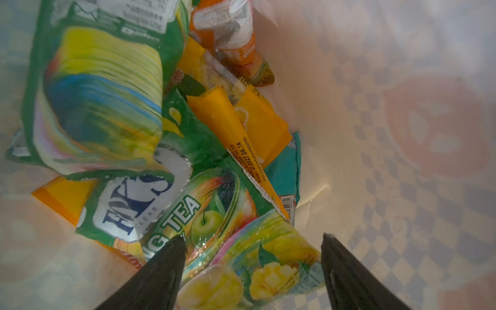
- How far in the gripper's pointing direction does the larger green packet at [102, 94] lie beyond the fingertips in inches?
= 0.5
- If the hand keeps moving straight where it points, how far until the fingertips are level with the paper bag at [348, 107] in inches?
= 3.0
- Which side of the fingers is the yellow-orange packet at [223, 121] on, and how far over in inches? Use signs: + is right.
= -0.6
- sideways + vertical offset from gripper axis to the larger green packet at [102, 94]
I need it in inches. Use signs: + is right and down.
= (-2.4, -2.9)
- What vertical correction in the tool frame aligns the tool tip with the yellow-orange packet at [223, 121] in inches? Count down as positive.
= -2.2
- how about the paper bag at [348, 107], up or down from the gripper axis in the gripper cam?
= up
